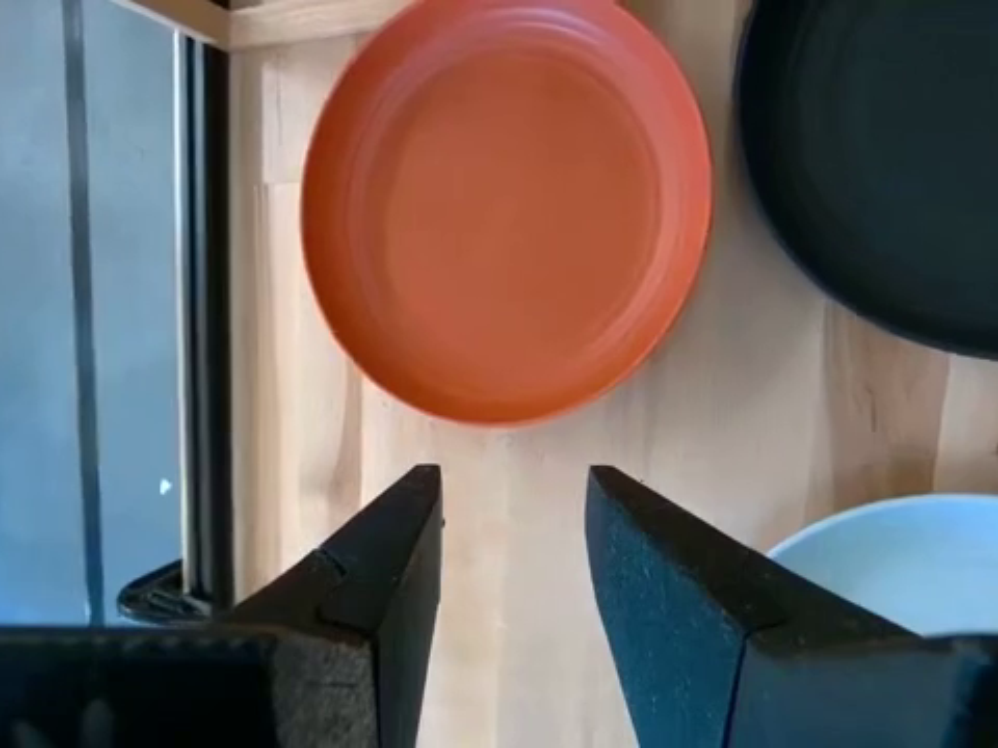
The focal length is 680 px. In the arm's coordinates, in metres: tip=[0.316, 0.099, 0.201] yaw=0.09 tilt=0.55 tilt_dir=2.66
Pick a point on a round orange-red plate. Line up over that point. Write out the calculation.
Round orange-red plate: at (506, 200)
Where the gripper would land: (708, 396)
Offset right in the image ~ -0.090 m
Offset up in the image ~ 0.091 m
Image right, in the arm's axes = (cos(yaw), sin(yaw)) = (cos(0.09), sin(0.09)) = (0.996, 0.090)
Image up, in the arm's axes = (-sin(yaw), cos(yaw)) = (-0.090, 0.996)
Move = offset right * image right + offset up * image up = -0.090 * (0.996, 0.090) + 0.091 * (-0.090, 0.996) = (-0.098, 0.083) m
Goal = tip + move = (0.316, 0.099) + (-0.098, 0.083) = (0.218, 0.182) m
Distance to move = sqrt((-0.098)**2 + 0.083**2) = 0.128 m
Lined up to begin with (within 0.02 m)? 0.128 >= 0.02, so no
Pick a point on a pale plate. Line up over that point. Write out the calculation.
Pale plate: at (959, 562)
Where the gripper would land: (708, 396)
Offset right in the image ~ 0.094 m
Offset up in the image ~ -0.062 m
Image right, in the arm's axes = (cos(yaw), sin(yaw)) = (cos(0.09), sin(0.09)) = (0.996, 0.090)
Image up, in the arm's axes = (-sin(yaw), cos(yaw)) = (-0.090, 0.996)
Move = offset right * image right + offset up * image up = 0.094 * (0.996, 0.090) + (-0.062) * (-0.090, 0.996) = (0.099, -0.053) m
Goal = tip + move = (0.316, 0.099) + (0.099, -0.053) = (0.415, 0.046) m
Distance to move = sqrt(0.099**2 + (-0.053)**2) = 0.112 m
Lined up to begin with (within 0.02 m)? 0.112 >= 0.02, so no
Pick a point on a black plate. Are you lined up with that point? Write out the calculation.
Black plate: at (930, 107)
Where the gripper would land: (708, 396)
Offset right in the image ~ 0.078 m
Offset up in the image ~ 0.110 m
Image right, in the arm's axes = (cos(yaw), sin(yaw)) = (cos(0.09), sin(0.09)) = (0.996, 0.090)
Image up, in the arm's axes = (-sin(yaw), cos(yaw)) = (-0.090, 0.996)
Move = offset right * image right + offset up * image up = 0.078 * (0.996, 0.090) + 0.110 * (-0.090, 0.996) = (0.068, 0.117) m
Goal = tip + move = (0.316, 0.099) + (0.068, 0.117) = (0.384, 0.216) m
Distance to move = sqrt(0.068**2 + 0.117**2) = 0.135 m
Lined up (within 0.02 m)? 0.135 >= 0.02, so no
